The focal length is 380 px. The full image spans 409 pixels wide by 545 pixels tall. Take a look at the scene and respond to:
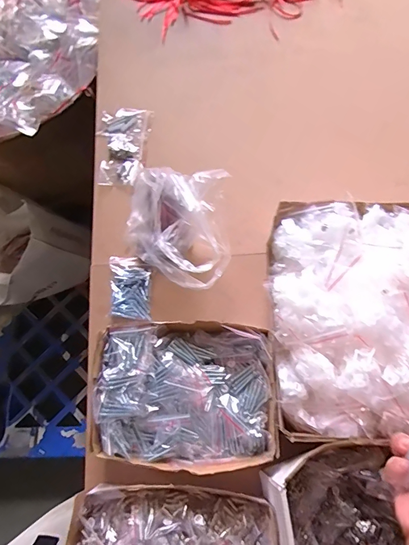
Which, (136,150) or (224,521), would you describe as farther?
(136,150)

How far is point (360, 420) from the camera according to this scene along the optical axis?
0.421m

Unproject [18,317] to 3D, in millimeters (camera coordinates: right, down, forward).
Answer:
(-551, 132, 1136)

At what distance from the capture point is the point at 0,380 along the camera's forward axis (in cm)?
110.7

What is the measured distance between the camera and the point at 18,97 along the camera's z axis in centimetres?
75.9

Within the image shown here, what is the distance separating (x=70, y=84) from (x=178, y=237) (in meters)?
0.486

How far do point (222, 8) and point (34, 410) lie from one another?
1077 mm

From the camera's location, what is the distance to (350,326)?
442 millimetres

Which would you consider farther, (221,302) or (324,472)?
(221,302)

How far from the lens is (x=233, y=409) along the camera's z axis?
0.480 metres

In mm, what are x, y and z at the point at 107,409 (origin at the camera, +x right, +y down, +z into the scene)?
(-118, 165, 463)

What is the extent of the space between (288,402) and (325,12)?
0.711m

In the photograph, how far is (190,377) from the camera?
0.483 m

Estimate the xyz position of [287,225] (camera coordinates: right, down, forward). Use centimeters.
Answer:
(10.9, -6.2, 50.2)

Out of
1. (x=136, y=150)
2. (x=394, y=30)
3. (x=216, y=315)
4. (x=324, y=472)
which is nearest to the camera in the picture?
(x=324, y=472)

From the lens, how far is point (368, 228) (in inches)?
19.31

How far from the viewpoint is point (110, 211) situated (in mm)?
611

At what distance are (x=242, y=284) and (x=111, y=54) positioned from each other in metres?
0.491

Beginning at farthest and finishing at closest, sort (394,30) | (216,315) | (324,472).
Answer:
(394,30), (216,315), (324,472)

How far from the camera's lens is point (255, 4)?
2.407 feet

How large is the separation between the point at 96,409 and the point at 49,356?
74.4 centimetres

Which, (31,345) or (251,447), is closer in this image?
(251,447)

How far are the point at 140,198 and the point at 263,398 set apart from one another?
0.311m
